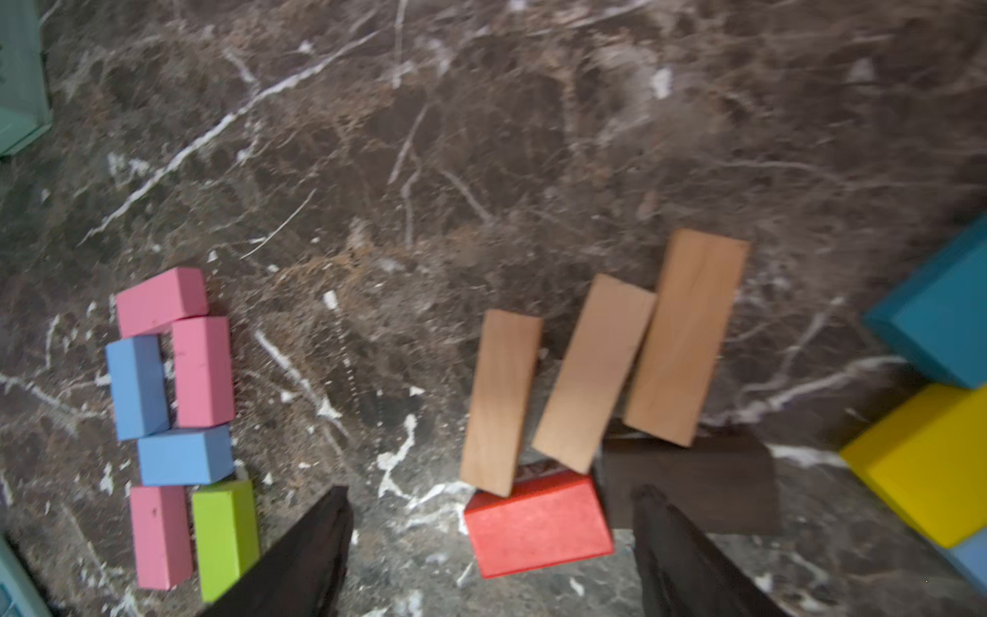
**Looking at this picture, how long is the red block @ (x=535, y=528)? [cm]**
About 6.0 cm.

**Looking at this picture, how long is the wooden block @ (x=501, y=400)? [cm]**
About 7.6 cm.

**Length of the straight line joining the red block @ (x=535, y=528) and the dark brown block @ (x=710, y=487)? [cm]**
About 7.0 cm.

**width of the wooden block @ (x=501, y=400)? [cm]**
About 2.5 cm.

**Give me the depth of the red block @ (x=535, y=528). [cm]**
About 14.8 cm.

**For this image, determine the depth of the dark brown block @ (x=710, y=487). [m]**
About 0.129 m.

